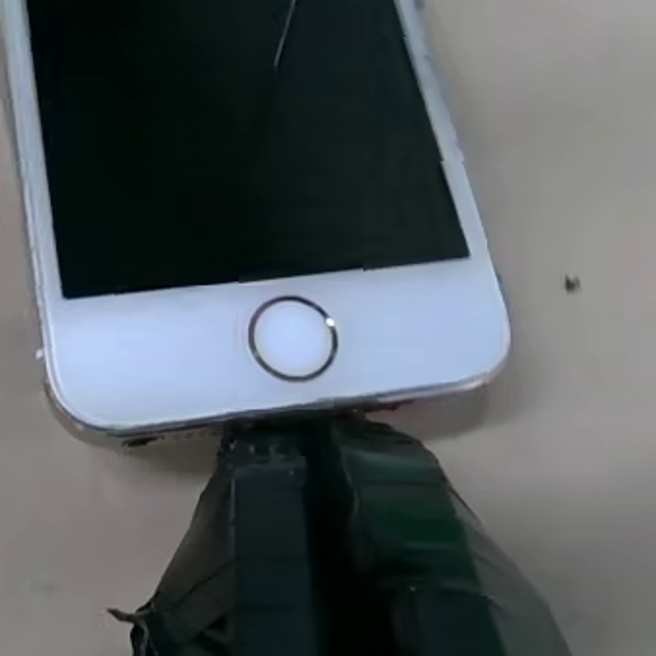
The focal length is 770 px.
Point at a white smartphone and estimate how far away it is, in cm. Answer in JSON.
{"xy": [259, 233], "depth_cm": 9.4}
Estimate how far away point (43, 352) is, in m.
0.088
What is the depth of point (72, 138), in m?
0.095
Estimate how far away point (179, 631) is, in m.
0.061
